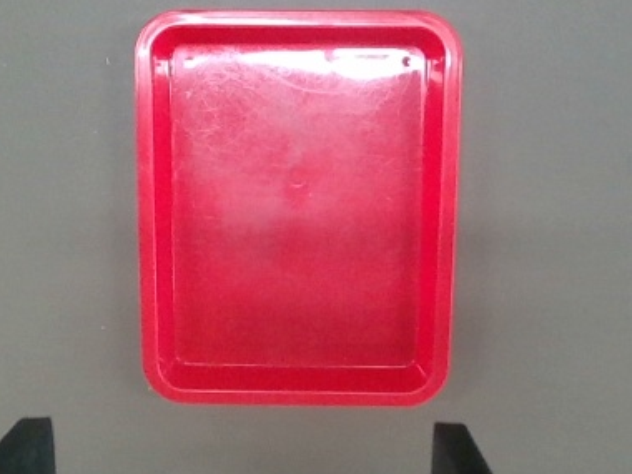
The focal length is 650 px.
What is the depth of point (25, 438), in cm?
13.6
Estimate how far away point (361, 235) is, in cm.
56.5
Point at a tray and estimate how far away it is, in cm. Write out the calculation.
Position in the image: (296, 208)
Edge pixels: (298, 12), (298, 404)
Size in pixels = 404 − 12 = 392 px
Physical size ≈ 33.1 cm
Depth = focal length × physical size / size in pixels = 650 × 33.1 / 392 = 54.9 cm
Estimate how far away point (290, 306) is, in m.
0.57
